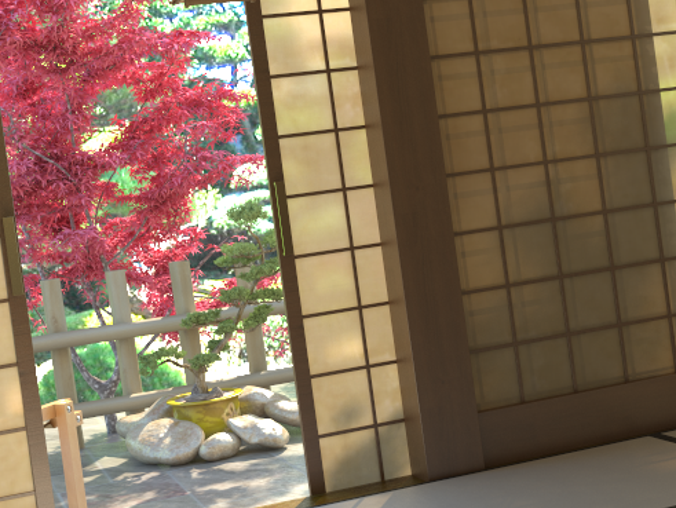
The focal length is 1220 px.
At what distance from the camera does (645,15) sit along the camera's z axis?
5.44 meters

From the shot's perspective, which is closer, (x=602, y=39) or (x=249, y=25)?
(x=249, y=25)

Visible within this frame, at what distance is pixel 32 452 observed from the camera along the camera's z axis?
470 centimetres

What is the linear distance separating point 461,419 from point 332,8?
1.79m

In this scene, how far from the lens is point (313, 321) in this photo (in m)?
5.07

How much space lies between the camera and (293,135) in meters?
5.03

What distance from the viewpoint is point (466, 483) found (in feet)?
16.1

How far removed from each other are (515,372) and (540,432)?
10.8 inches

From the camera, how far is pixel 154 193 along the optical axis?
7.88m

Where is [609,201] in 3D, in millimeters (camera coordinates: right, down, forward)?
(1188, -231, 5393)

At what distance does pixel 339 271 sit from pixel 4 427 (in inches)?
58.2

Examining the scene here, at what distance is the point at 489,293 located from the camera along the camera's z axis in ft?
17.1

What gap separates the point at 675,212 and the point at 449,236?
1147mm

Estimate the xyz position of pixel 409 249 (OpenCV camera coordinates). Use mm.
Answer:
(291, -18, 4992)

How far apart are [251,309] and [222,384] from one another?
19.5 inches

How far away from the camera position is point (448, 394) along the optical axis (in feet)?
16.6

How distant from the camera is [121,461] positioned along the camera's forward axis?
6.75 m

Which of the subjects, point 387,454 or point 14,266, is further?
point 387,454

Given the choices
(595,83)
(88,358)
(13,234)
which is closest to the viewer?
(13,234)

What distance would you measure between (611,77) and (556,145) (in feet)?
1.34

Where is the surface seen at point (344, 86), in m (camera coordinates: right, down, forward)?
(0.03, -0.71, 5.11)

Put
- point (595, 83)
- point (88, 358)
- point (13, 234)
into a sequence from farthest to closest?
point (88, 358)
point (595, 83)
point (13, 234)

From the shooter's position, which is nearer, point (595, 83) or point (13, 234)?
point (13, 234)
